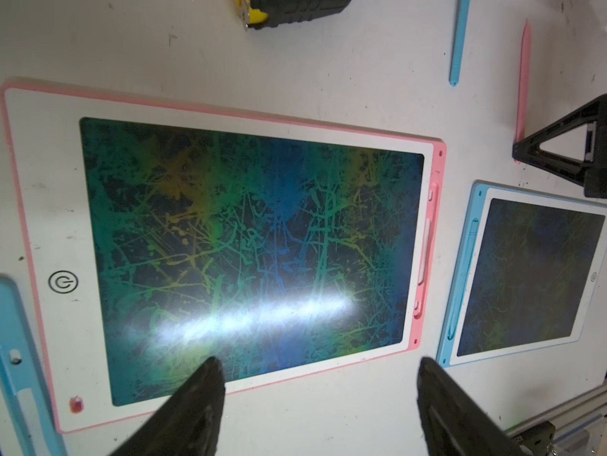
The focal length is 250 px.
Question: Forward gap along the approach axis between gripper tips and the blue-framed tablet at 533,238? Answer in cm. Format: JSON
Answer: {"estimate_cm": 19.7}

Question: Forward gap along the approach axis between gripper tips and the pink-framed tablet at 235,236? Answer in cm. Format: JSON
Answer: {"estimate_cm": 9.1}

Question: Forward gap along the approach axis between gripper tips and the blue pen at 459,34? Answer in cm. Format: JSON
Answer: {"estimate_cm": 19.5}

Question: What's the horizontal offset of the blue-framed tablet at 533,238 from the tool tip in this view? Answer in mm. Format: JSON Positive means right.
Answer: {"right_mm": 250}

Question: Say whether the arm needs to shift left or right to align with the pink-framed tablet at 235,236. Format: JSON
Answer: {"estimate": "left"}

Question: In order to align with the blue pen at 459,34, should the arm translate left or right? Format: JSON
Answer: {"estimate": "right"}

